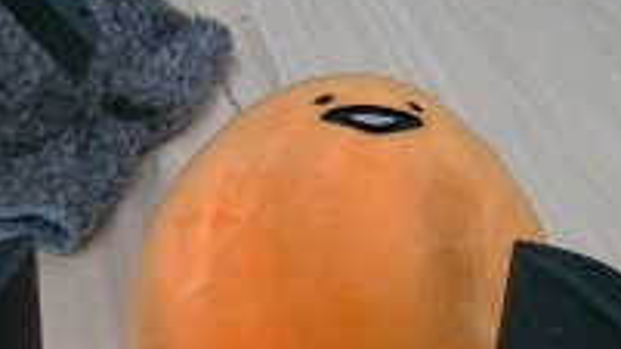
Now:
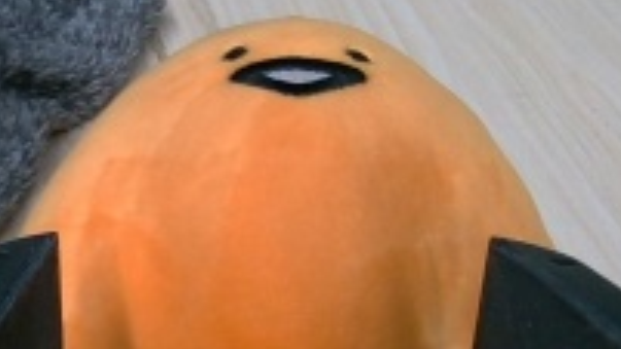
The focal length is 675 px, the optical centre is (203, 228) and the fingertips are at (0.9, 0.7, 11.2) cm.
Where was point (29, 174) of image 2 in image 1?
[122, 183]
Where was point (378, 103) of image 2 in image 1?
[432, 143]
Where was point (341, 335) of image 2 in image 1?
[408, 300]
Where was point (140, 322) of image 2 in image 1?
[263, 287]
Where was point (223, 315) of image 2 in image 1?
[327, 282]
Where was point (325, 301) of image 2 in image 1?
[398, 276]
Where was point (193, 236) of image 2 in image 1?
[303, 228]
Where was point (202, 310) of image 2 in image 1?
[311, 278]
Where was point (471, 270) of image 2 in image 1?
[495, 266]
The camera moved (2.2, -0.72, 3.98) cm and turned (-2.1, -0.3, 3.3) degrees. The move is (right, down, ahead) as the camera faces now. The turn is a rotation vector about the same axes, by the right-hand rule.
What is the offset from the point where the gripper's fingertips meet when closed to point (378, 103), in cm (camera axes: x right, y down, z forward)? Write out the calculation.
Same point in image 1: (432, 143)
Lens distortion: small
Corrected for the turn = (432, 143) rotated by (2.1, 0.3, -3.3) degrees = (431, 104)
Shift in x = 431 − 378 = 53 px
Pixels from centre = 431 − 203 = 228 px
Depth = (focal length × move right − pixels from centre × move ahead) ÷ shift = (675 × 2.2 − 228 × 3.98) ÷ 53 = (1485 − 907.44) ÷ 53 = 577.56 ÷ 53 = 10.9 cm
Right of the camera = (x − centre x) × depth ÷ focal length = (378 − 203) × 10.9 ÷ 675 = 2.8 cm
Down from the camera = (y − centre y) × depth ÷ focal length = (103 − 228) × 10.9 ÷ 675 = -2.0 cm
From the fingertips = (right, down, depth) − fingertips = (2.8, -2.0, 10.9) − (0.9, 0.7, 11.2) = (1.9, -2.7, -0.3) cm
Between the fingers? no
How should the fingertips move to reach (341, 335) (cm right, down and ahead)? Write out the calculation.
Same point in image 1: (408, 300)
Lens distortion: small
Corrected for the turn = (408, 300) rotated by (2.1, 0.3, -3.3) degrees = (414, 263)
Shift in x = 414 − 341 = 73 px
Pixels from centre = 414 − 203 = 211 px
Depth = (focal length × move right − pixels from centre × move ahead) ÷ shift = (675 × 2.2 − 211 × 3.98) ÷ 73 = (1485 − 839.78) ÷ 73 = 645.22 ÷ 73 = 8.8 cm
Right of the camera = (x − centre x) × depth ÷ focal length = (341 − 203) × 8.8 ÷ 675 = 1.8 cm
Down from the camera = (y − centre y) × depth ÷ focal length = (335 − 228) × 8.8 ÷ 675 = 1.4 cm
From the fingertips = (right, down, depth) − fingertips = (1.8, 1.4, 8.8) − (0.9, 0.7, 11.2) = (0.9, 0.7, -2.4) cm
Between the fingers? yes
